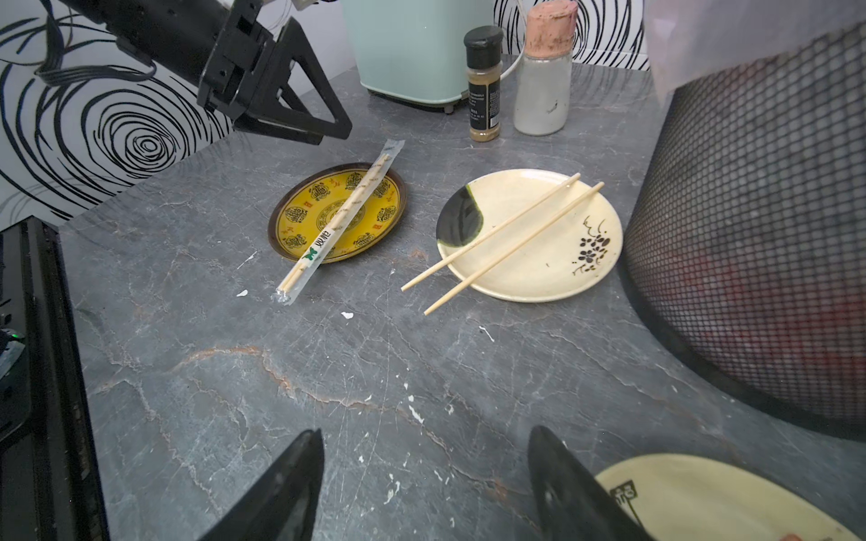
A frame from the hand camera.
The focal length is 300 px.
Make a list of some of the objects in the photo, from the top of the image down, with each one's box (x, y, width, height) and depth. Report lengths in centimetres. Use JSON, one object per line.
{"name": "light green appliance", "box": [341, 0, 152, 113], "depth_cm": 40.0}
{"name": "spice bottle", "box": [514, 0, 64, 136], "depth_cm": 34.4}
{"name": "spice bottle", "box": [464, 26, 39, 116], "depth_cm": 30.8}
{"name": "glass jar", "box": [514, 51, 58, 85], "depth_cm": 35.0}
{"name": "glass jar", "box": [467, 61, 35, 81], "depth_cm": 33.6}
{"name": "wrapped disposable chopsticks", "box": [272, 139, 133, 165], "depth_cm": 25.2}
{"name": "wooden chopstick", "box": [277, 153, 113, 141], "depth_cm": 30.0}
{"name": "yellow patterned plate", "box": [268, 163, 138, 100], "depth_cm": 35.2}
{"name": "cream oval plate", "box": [437, 169, 185, 133], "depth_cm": 25.1}
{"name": "cream oval plate", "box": [596, 454, 263, 87], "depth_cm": 14.8}

